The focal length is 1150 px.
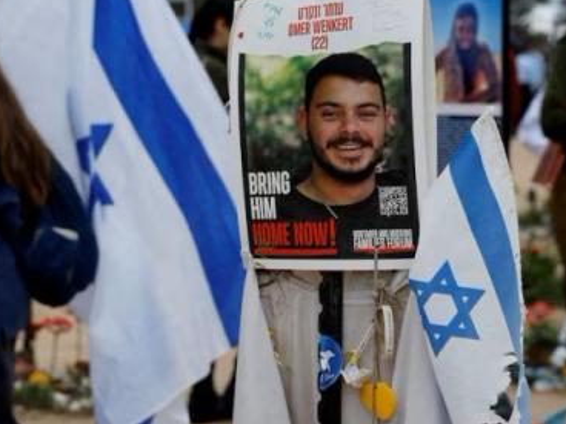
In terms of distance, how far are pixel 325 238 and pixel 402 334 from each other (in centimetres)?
26

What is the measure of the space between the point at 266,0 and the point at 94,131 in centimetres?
146

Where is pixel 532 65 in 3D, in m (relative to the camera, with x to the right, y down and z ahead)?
(3.96, -2.33, 18.27)

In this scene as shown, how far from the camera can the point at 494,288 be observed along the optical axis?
7.53 feet

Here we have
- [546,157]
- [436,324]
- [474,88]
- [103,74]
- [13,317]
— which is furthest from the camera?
[546,157]

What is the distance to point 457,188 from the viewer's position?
233cm

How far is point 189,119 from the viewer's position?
4008 mm

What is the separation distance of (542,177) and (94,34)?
2425 millimetres

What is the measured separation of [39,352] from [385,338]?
491 centimetres

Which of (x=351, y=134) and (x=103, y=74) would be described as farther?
(x=103, y=74)

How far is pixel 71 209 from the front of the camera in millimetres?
3398

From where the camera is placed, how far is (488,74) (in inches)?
184

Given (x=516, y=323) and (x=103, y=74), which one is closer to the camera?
(x=516, y=323)

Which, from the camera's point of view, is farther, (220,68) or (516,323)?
(220,68)

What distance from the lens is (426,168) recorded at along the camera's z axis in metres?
2.46

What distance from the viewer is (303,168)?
256 cm

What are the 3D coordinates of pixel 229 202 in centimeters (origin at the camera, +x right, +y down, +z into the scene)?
(-19, -4, 405)

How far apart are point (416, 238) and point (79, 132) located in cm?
181

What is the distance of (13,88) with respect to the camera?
3557 mm

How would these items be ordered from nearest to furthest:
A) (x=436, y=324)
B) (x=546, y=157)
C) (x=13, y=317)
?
(x=436, y=324) < (x=13, y=317) < (x=546, y=157)

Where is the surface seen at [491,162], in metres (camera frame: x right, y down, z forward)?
(0.42, -0.10, 2.34)

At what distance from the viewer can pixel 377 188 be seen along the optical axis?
248 centimetres

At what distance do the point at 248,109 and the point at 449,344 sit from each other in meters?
0.71
